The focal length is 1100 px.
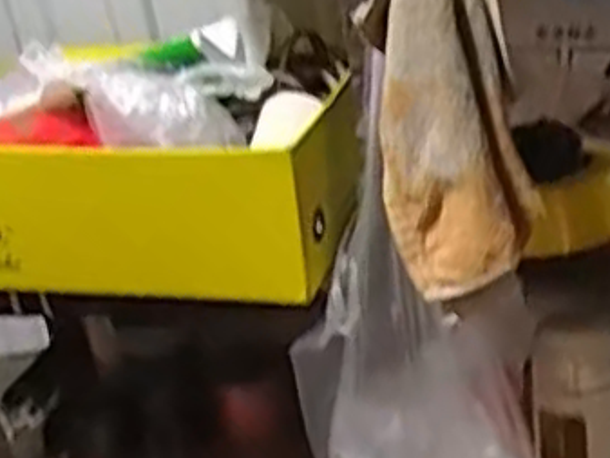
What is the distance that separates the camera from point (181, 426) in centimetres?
117.9

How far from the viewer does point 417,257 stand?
713 mm

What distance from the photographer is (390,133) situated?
693mm

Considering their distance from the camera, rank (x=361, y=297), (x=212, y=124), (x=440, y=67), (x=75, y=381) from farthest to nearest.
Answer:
1. (x=75, y=381)
2. (x=212, y=124)
3. (x=361, y=297)
4. (x=440, y=67)

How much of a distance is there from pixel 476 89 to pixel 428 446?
254mm

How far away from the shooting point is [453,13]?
67.6cm

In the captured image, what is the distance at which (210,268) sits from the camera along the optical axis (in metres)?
1.057

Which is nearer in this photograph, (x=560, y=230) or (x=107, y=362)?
(x=560, y=230)

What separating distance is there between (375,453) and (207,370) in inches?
16.61

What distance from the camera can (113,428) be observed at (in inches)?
46.00

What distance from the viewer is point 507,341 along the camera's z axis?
79.5 cm

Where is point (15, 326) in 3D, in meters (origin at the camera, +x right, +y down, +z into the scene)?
(-0.298, 0.101, 1.158)

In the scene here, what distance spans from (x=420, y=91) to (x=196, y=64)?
0.282 m

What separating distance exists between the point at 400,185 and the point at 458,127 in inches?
2.04

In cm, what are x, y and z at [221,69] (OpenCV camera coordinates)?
(-6.8, -13.0, 91.1)

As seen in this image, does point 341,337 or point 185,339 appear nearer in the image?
point 341,337

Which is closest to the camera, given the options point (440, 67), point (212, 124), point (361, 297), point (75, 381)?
point (440, 67)

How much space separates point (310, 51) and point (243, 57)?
0.065 metres

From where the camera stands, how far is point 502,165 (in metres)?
0.702

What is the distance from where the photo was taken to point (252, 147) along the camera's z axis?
895 millimetres

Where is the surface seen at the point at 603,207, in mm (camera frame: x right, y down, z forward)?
(216, -16, 787)

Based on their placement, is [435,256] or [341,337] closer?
[435,256]

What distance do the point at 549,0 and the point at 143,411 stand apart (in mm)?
584
